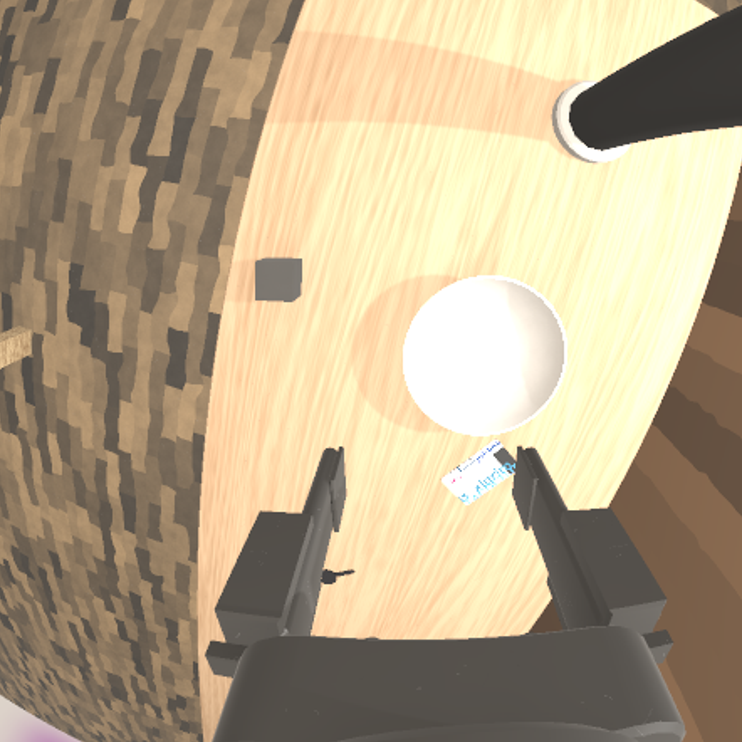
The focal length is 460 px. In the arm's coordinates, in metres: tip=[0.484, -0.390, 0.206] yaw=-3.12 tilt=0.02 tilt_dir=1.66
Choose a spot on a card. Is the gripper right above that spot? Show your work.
Card: pixel (480, 472)
Where the gripper would land: (416, 322)
Gap right in the picture: about 0.082 m
Gap up in the picture: about -0.196 m
Picture right, in the arm's axes = (cos(yaw), sin(yaw)) = (cos(-3.12), sin(-3.12)) = (-1.000, -0.022)
Picture up, in the arm's axes = (-sin(yaw), cos(yaw)) = (0.022, -1.000)
Move = gap right * picture right + gap up * picture up = 0.082 * (-1.000, -0.022) + (-0.196) * (0.022, -1.000) = (-0.086, 0.194) m
Target = tip + move = (0.484, -0.390) + (-0.086, 0.194) = (0.398, -0.196) m
Distance to move = sqrt((-0.086)^2 + 0.194^2) = 0.212 m
Lined up (within 0.02 m)? 0.212 >= 0.02, so no
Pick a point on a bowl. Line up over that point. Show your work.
Bowl: pixel (484, 355)
Where the gripper would land: (416, 322)
Gap right in the picture: about 0.075 m
Gap up in the picture: about -0.046 m
Picture right, in the arm's axes = (cos(yaw), sin(yaw)) = (cos(-3.12), sin(-3.12)) = (-1.000, -0.022)
Picture up, in the arm's axes = (-sin(yaw), cos(yaw)) = (0.022, -1.000)
Move = gap right * picture right + gap up * picture up = 0.075 * (-1.000, -0.022) + (-0.046) * (0.022, -1.000) = (-0.076, 0.044) m
Target = tip + move = (0.484, -0.390) + (-0.076, 0.044) = (0.408, -0.346) m
Distance to move = sqrt((-0.076)^2 + 0.044^2) = 0.088 m
Already lined up (within 0.02 m)? 0.088 >= 0.02, so no
